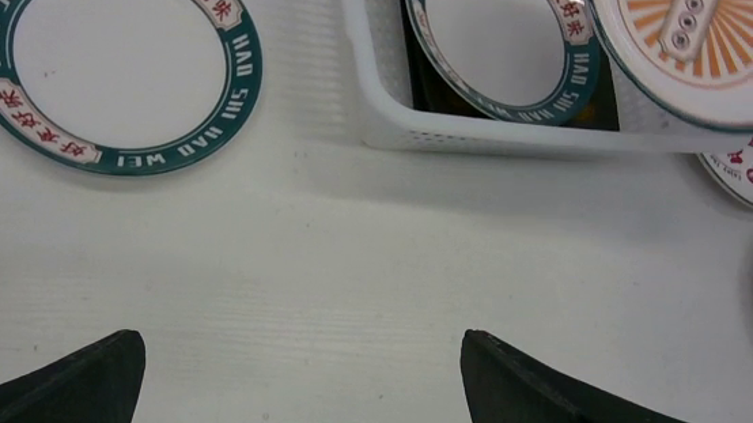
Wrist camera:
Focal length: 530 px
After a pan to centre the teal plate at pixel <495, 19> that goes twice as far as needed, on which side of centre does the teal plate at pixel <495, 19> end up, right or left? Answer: Left.
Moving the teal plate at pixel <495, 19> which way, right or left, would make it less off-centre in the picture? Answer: Left.
